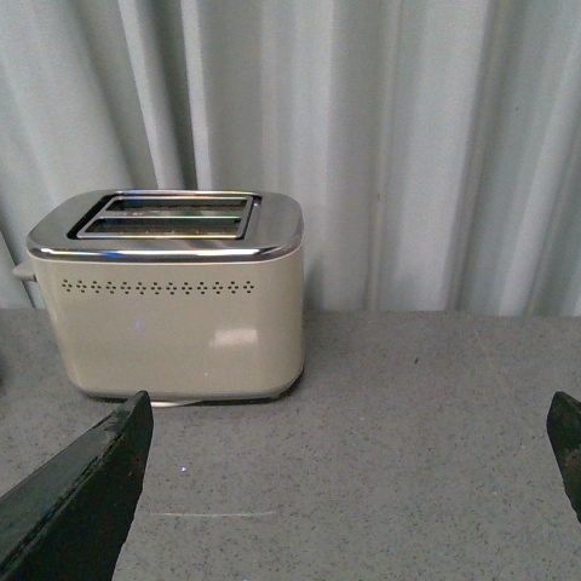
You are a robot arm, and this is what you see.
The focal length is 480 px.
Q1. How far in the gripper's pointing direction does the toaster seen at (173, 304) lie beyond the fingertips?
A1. Approx. 28.7 centimetres.

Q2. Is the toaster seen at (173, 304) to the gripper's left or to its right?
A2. Looks like left.

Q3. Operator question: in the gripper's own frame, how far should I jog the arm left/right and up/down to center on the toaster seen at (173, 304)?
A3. Move 12.1 centimetres to the left and 14.9 centimetres down.

